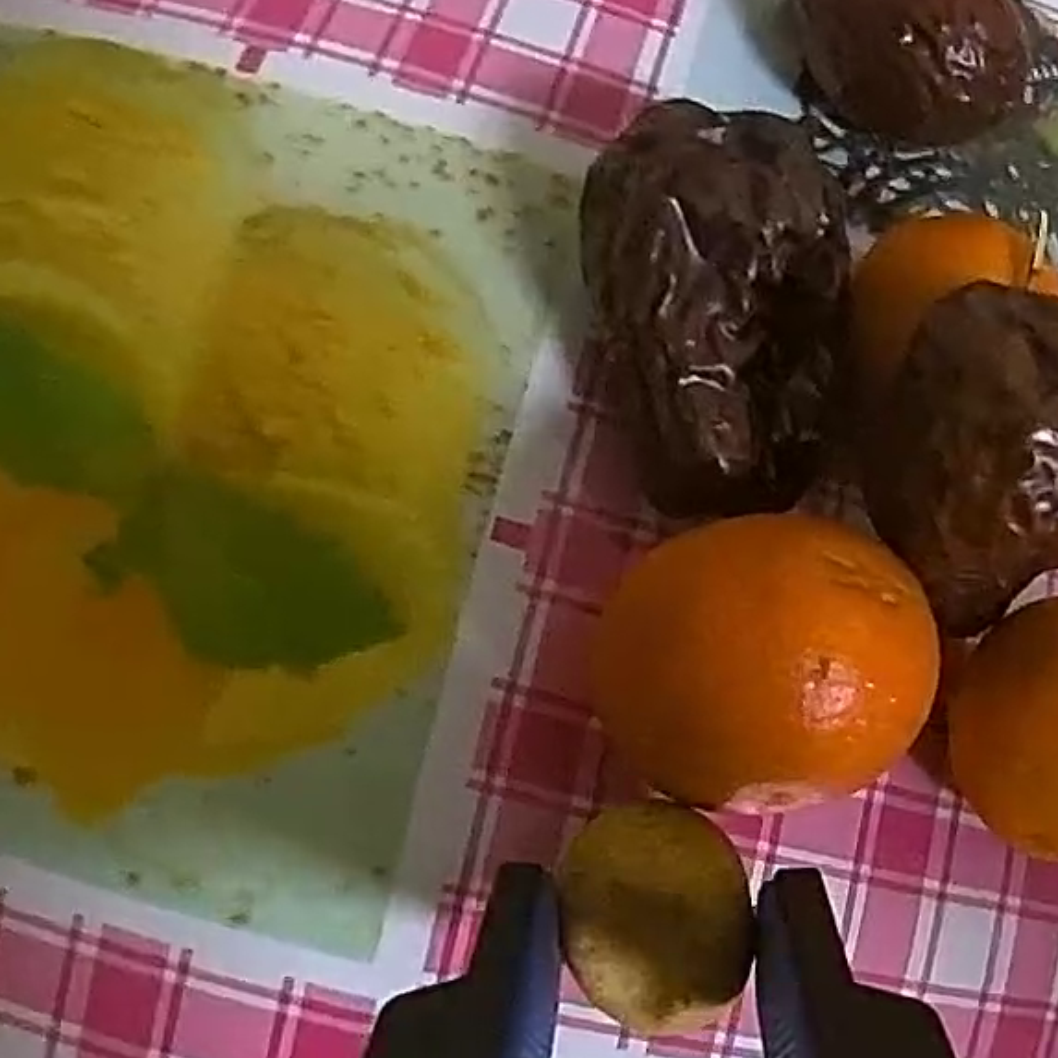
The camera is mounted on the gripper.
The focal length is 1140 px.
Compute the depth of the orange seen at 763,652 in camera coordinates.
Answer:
117 mm
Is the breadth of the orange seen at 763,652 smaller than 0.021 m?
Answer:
no
